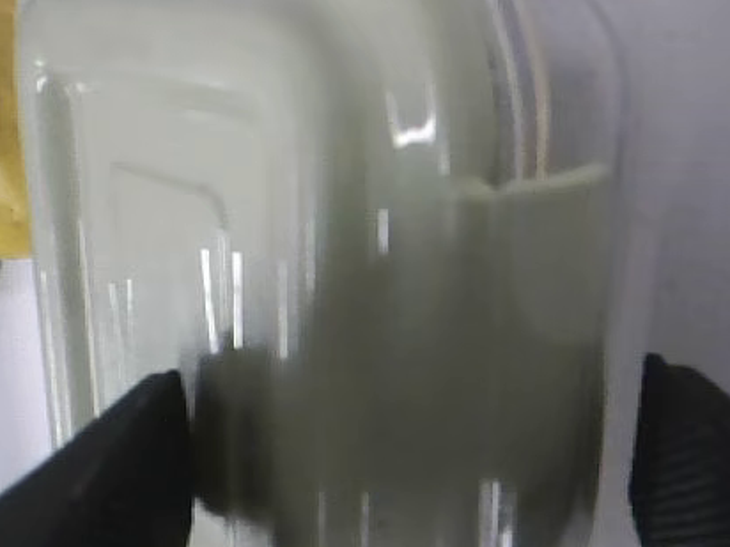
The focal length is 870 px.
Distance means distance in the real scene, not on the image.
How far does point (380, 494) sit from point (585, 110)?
7.3 centimetres

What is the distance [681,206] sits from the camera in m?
0.131

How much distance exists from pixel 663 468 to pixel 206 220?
66 mm

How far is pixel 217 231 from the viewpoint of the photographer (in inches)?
4.40

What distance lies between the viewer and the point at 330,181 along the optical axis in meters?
0.093

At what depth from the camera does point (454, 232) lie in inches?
3.47

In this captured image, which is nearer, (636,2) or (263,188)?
(263,188)

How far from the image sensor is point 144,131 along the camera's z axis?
12.0cm

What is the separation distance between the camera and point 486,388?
0.094 m

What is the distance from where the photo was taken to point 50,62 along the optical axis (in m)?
0.133

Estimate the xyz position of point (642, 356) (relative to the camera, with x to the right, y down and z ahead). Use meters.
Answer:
(0.046, 0.014, 0.141)

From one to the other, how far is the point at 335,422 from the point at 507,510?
22 mm

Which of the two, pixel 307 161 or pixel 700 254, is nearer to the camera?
pixel 307 161

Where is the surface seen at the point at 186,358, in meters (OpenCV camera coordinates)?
(-0.025, 0.012, 0.124)

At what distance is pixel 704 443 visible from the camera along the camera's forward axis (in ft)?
0.315

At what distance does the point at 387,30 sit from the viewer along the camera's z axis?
0.087 m

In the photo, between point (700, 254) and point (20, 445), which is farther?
point (20, 445)

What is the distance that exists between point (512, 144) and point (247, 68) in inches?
1.25

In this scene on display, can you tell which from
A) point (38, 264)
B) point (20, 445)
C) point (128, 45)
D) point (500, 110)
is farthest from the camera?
point (20, 445)

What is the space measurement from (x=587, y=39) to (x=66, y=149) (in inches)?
3.29

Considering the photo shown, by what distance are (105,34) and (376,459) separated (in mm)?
68

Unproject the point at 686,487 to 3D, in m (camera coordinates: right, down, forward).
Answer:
(0.038, 0.025, 0.102)

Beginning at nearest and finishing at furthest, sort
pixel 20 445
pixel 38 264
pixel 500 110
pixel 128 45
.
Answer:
pixel 500 110 → pixel 128 45 → pixel 38 264 → pixel 20 445
